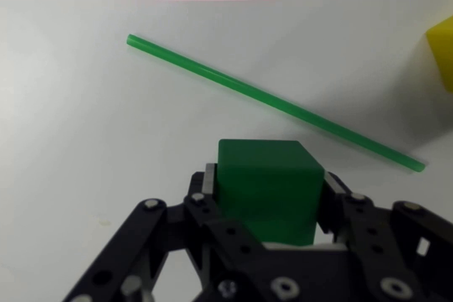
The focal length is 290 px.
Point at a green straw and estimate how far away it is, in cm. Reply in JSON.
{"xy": [275, 102], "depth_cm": 22.2}
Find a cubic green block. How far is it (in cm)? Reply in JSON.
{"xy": [269, 193], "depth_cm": 14.8}
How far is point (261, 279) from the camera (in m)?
0.072
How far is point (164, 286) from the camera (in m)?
0.326
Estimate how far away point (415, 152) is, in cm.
22.8
